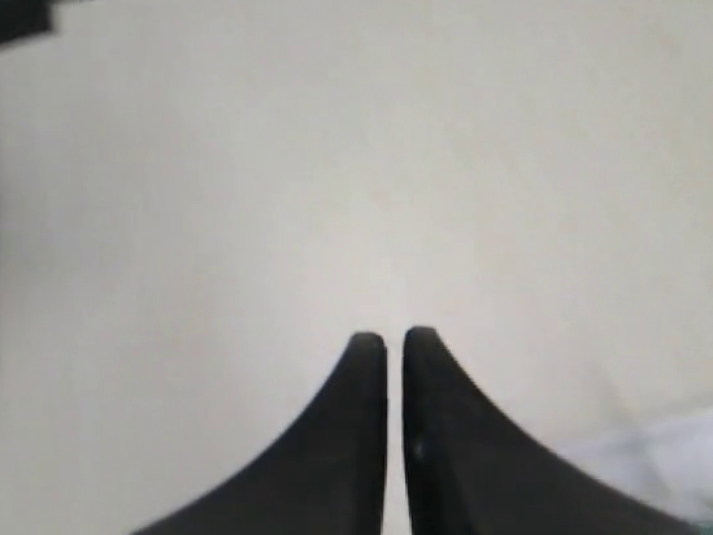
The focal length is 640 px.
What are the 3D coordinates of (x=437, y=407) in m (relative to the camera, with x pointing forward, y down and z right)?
(0.087, 0.019, 0.011)

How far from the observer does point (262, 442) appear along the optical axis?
401 millimetres

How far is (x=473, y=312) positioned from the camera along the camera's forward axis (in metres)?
0.431

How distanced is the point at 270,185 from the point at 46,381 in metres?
0.195

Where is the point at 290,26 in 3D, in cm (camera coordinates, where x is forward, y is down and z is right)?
(53.6, -20.5, -5.6)

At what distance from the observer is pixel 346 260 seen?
447 millimetres

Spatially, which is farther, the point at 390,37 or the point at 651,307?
the point at 390,37

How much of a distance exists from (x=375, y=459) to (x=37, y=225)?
0.449m

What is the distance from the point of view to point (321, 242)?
1.487 ft

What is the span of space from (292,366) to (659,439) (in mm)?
231

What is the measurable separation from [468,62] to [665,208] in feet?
0.623

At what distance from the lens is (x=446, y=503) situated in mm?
64

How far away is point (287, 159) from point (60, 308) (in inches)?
7.36

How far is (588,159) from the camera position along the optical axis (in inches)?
18.76

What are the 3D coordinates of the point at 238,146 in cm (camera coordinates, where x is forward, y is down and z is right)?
(48.7, -9.3, -9.0)

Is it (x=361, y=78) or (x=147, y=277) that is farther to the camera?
(x=361, y=78)

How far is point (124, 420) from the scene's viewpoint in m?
0.406

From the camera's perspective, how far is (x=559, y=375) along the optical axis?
415 millimetres

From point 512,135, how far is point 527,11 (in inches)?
5.16

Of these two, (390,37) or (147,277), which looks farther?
(390,37)

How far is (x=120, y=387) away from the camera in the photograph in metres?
0.414
